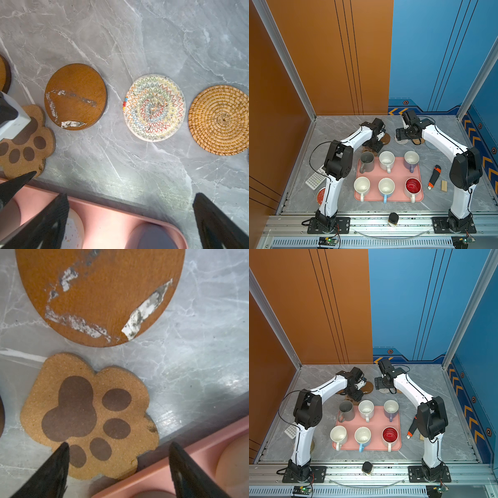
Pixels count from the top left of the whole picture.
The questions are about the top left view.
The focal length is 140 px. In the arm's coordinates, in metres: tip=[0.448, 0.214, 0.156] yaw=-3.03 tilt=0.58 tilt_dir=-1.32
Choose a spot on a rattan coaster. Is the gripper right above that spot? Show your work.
Rattan coaster: at (223, 119)
Spot straight below the gripper: (139, 162)
Error right in the image ≈ 0.136 m
Error up in the image ≈ 0.064 m
Image right, in the arm's axes = (cos(yaw), sin(yaw)) = (cos(-3.03), sin(-3.03)) = (-0.994, -0.111)
Image up, in the arm's axes = (-sin(yaw), cos(yaw)) = (0.111, -0.994)
Move = error right · image right + error up · image up = 0.136 · (-0.994, -0.111) + 0.064 · (0.111, -0.994) = (-0.128, -0.079) m
New position = tip + move = (0.448, 0.214) + (-0.128, -0.079) = (0.320, 0.135) m
Distance to move = √((-0.128)² + (-0.079)²) = 0.150 m
Lined up (within 0.02 m)? 0.150 ≥ 0.02, so no
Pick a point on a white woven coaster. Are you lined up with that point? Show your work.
White woven coaster: at (154, 108)
Spot straight below the gripper: (139, 162)
Error right in the image ≈ 0.025 m
Error up in the image ≈ 0.083 m
Image right, in the arm's axes = (cos(yaw), sin(yaw)) = (cos(-3.03), sin(-3.03)) = (-0.994, -0.111)
Image up, in the arm's axes = (-sin(yaw), cos(yaw)) = (0.111, -0.994)
Move = error right · image right + error up · image up = 0.025 · (-0.994, -0.111) + 0.083 · (0.111, -0.994) = (-0.016, -0.085) m
New position = tip + move = (0.448, 0.214) + (-0.016, -0.085) = (0.432, 0.129) m
Distance to move = √((-0.016)² + (-0.085)²) = 0.086 m
Lined up (within 0.02 m)? 0.086 ≥ 0.02, so no
